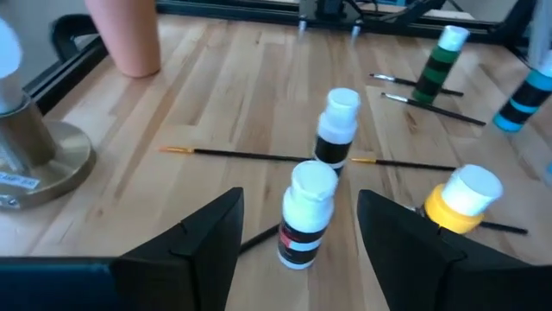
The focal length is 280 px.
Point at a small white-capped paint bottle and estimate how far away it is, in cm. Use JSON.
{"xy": [307, 204], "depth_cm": 16.5}
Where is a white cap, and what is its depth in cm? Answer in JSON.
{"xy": [472, 189], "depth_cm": 16.8}
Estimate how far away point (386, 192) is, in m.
0.287
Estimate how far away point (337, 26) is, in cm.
55.1
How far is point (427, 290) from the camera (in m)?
0.065
